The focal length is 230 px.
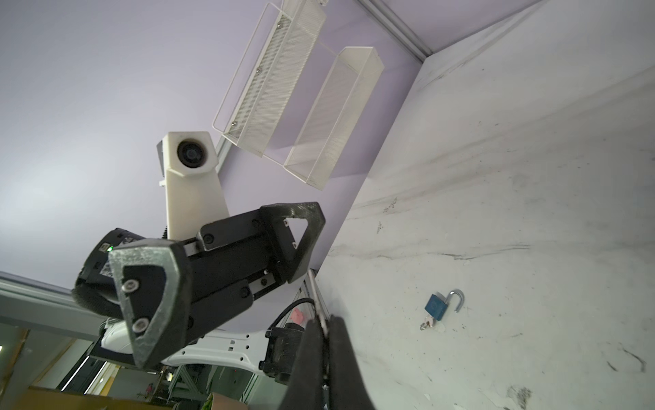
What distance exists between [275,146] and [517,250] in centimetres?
55.2

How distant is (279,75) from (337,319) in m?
0.501

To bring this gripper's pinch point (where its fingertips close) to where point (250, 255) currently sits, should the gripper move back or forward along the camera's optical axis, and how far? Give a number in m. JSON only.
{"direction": "forward", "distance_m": 0.100}

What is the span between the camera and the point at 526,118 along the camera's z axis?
33.8 cm

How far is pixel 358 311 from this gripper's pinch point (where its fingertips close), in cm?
43.1

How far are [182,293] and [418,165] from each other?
0.498m

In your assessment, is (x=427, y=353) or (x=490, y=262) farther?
(x=427, y=353)

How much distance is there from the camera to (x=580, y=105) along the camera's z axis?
0.933 feet

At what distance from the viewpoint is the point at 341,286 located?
572 mm

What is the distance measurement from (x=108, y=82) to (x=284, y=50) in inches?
16.12

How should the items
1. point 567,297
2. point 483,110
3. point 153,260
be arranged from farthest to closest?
1. point 483,110
2. point 567,297
3. point 153,260

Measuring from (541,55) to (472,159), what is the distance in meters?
0.173

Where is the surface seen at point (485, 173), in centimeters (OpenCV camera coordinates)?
(25.3, -3.6, 35.7)

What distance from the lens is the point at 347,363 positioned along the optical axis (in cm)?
6.8

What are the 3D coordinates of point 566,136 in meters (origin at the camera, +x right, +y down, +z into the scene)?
(0.300, -0.072, 0.283)

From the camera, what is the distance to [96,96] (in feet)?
1.701

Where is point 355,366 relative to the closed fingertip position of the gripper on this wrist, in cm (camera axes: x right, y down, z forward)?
(1.1, -0.4, -2.6)

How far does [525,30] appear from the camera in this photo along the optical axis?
15.83 inches

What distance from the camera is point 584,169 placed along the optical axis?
0.256m

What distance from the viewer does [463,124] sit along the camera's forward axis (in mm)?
440

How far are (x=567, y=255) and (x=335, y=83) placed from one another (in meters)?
0.567

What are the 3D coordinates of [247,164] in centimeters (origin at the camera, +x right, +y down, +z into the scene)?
(-21.1, -8.9, 63.7)

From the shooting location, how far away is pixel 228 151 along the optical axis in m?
0.605

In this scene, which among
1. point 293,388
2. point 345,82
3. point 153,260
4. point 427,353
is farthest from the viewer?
point 345,82

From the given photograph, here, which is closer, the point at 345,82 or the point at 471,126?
the point at 471,126

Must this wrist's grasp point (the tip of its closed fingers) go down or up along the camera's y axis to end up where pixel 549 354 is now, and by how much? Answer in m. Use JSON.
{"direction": "down", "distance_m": 0.091}

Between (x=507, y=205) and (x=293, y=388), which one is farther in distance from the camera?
(x=507, y=205)
